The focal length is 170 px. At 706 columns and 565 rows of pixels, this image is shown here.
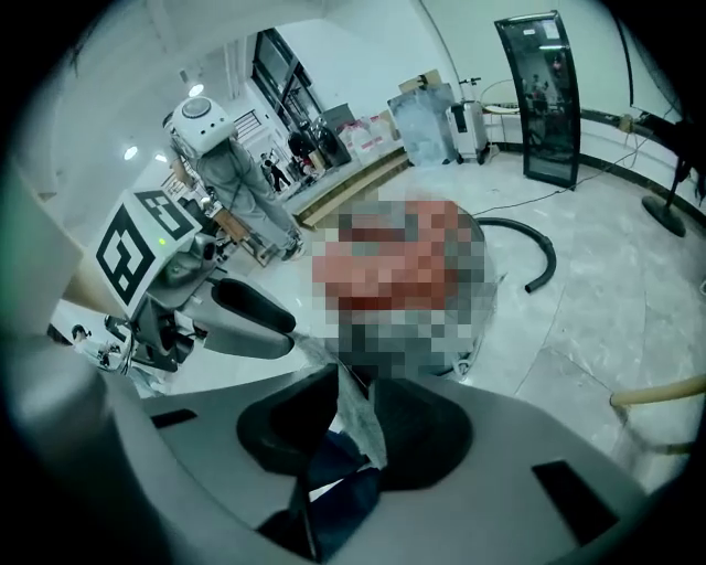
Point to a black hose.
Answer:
(551, 260)

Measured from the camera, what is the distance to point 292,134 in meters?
3.98

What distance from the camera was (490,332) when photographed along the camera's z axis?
0.44 metres

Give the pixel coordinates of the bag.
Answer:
(359, 415)

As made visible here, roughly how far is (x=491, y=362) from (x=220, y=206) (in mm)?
2169

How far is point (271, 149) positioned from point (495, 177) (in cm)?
746.4

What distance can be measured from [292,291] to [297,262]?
35.6 centimetres

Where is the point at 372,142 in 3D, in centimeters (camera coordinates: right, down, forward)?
(21.8, -192.3, 186.4)

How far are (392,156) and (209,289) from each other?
105.24 inches

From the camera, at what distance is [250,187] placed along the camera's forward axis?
106.6 cm

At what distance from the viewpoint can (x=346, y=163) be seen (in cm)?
239.5

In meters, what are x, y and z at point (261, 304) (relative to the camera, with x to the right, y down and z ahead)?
(-0.107, 0.023, 0.173)

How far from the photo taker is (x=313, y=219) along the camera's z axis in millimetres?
1653

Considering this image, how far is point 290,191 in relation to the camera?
96.42 inches

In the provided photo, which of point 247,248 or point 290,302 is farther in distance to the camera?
point 247,248

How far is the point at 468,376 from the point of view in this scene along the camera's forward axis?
405 millimetres

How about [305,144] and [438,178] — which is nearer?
[438,178]

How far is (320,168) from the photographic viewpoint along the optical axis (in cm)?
341.8

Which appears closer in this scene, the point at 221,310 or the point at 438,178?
the point at 221,310
